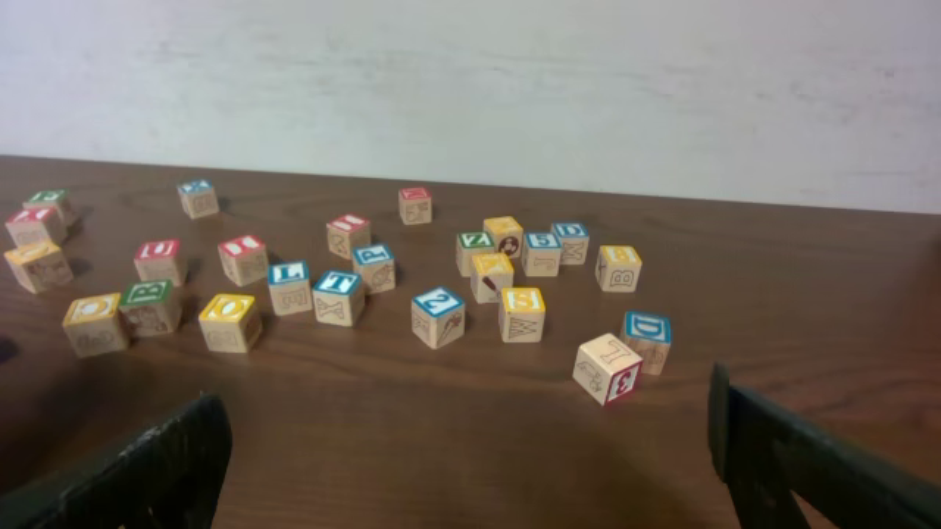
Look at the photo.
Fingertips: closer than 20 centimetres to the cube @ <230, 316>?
No
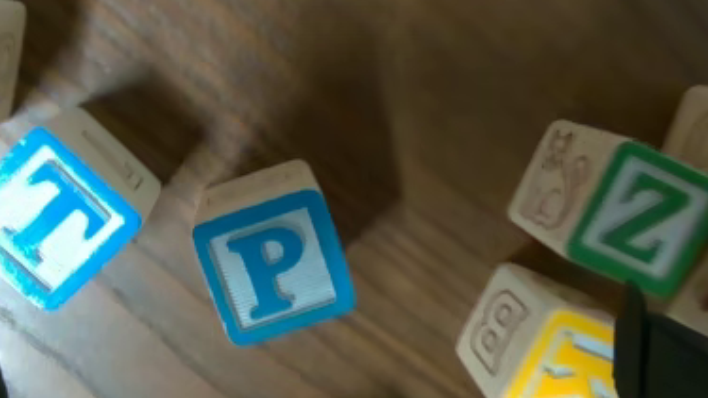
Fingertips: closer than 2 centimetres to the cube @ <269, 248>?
No
